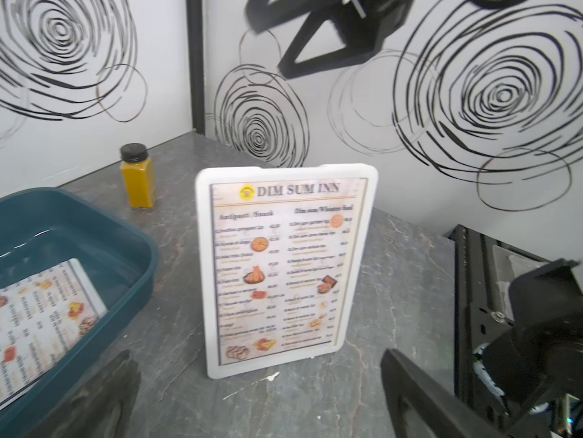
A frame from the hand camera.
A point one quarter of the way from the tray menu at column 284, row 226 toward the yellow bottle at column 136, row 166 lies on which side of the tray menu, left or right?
left

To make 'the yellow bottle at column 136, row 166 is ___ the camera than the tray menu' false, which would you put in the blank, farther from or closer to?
closer to

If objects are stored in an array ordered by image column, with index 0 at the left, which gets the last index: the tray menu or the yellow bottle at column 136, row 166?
the tray menu

